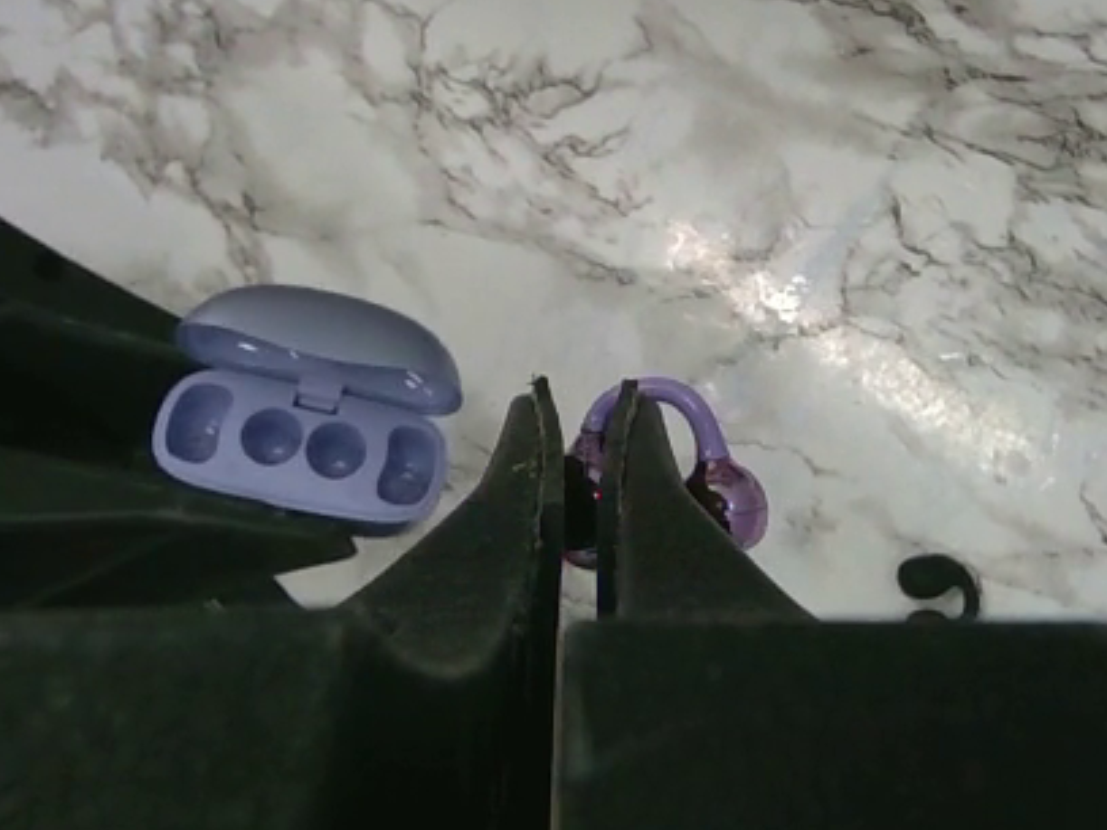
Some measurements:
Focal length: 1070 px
<question>Teleop here, how wide is the lavender charging case so I can set the jaws? Round it.</question>
<answer>2 inches</answer>
<question>Tell me how far into the scene the lavender charging case sits, measured from the camera. Round it.</question>
<answer>9 inches</answer>
